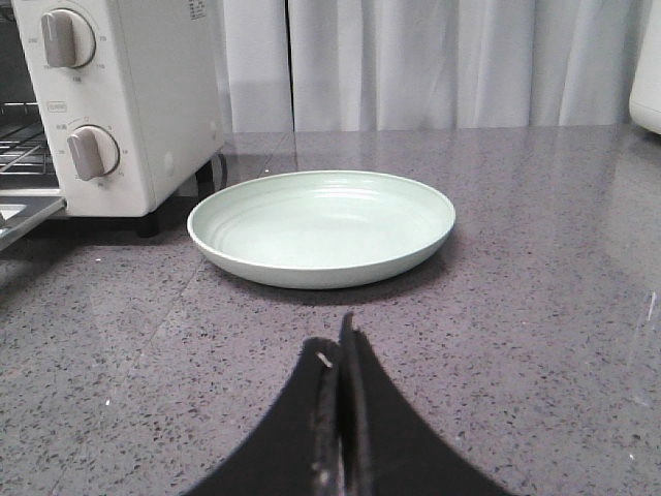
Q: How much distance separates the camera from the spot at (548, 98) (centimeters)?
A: 71.9 cm
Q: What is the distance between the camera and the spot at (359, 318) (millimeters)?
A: 296 mm
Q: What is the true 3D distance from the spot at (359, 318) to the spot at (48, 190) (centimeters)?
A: 27.0 cm
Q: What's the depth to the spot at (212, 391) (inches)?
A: 9.6 in
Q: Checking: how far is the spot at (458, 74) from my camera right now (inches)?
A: 28.0 in
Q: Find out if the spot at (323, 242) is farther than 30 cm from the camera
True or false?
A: True
